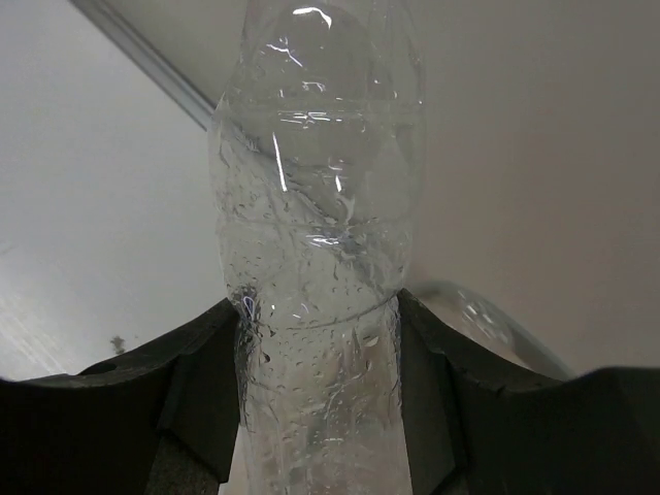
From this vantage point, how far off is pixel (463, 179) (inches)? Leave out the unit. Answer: 19.1
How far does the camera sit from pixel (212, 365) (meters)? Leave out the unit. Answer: 0.099
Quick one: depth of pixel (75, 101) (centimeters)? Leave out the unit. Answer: 57.9
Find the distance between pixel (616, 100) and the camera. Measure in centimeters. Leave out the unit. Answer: 34.8
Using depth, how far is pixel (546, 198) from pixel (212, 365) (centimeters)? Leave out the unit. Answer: 43.3
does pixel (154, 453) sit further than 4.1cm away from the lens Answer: yes
